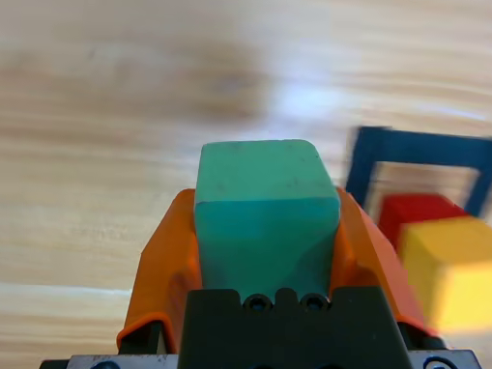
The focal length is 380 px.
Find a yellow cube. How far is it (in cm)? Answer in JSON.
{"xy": [471, 278], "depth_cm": 16.6}
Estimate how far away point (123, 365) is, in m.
0.076
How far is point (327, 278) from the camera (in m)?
0.119
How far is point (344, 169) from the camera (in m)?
0.227
